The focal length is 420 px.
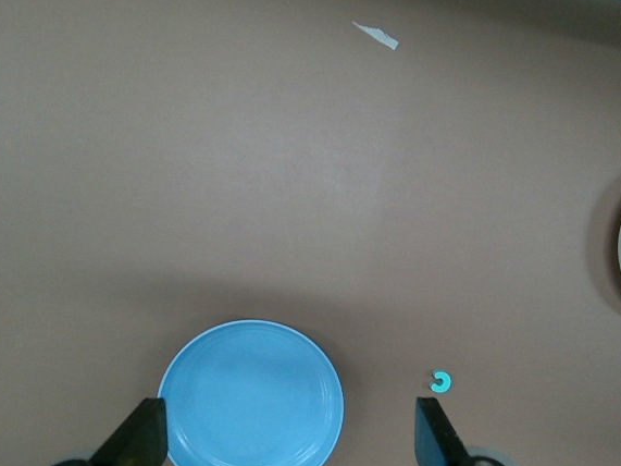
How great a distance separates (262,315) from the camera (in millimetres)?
465

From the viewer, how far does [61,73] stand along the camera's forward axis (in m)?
0.44

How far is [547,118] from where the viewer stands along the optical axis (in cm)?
47.2

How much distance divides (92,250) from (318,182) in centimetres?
25.2

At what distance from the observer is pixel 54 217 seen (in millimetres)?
449

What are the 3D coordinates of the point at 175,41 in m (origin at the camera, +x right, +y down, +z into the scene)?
(-0.141, -0.200, 0.449)

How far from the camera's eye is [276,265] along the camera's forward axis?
0.46 metres

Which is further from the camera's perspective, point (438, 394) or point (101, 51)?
point (438, 394)

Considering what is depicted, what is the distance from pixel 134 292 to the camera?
17.97 inches

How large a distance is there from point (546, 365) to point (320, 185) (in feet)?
1.11

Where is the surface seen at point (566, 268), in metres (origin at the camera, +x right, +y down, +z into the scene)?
(0.297, 0.041, 0.480)

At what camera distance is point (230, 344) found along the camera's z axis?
45.9 cm

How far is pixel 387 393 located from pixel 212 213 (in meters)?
0.28

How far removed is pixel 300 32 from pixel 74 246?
0.33m

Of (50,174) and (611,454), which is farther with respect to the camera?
(611,454)

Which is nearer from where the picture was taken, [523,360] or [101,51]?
[101,51]

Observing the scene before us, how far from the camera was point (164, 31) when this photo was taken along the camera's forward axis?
44.8cm

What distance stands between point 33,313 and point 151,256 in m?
0.14

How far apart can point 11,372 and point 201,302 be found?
217 mm

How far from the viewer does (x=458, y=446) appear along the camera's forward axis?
0.11 metres

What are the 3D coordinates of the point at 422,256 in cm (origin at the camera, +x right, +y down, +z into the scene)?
(12.6, 2.6, 47.1)
